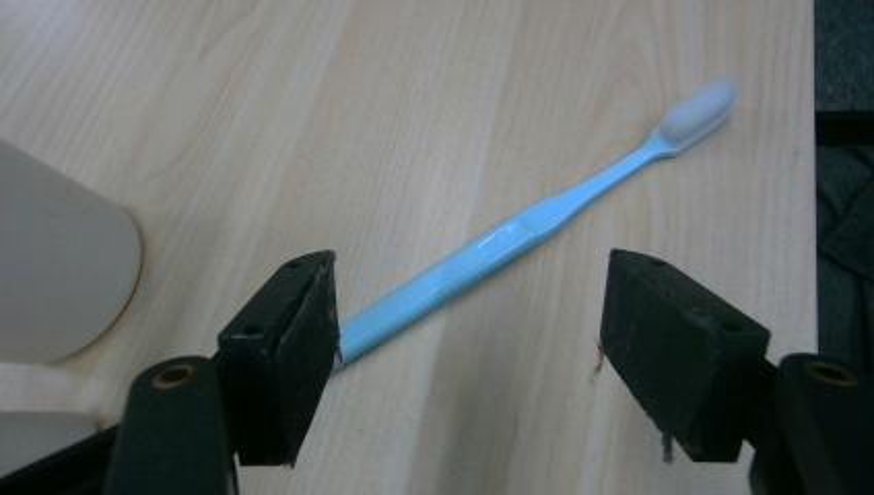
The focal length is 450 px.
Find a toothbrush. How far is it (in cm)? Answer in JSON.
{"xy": [695, 116], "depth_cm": 14.8}
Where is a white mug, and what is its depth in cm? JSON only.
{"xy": [71, 248], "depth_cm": 15.0}
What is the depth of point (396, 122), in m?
0.183
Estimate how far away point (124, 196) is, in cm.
19.5
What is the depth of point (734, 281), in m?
0.140
